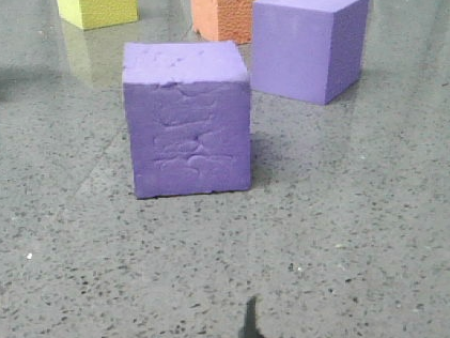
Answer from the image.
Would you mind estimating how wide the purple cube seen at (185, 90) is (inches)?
2.2 in

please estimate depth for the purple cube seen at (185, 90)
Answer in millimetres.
237 mm

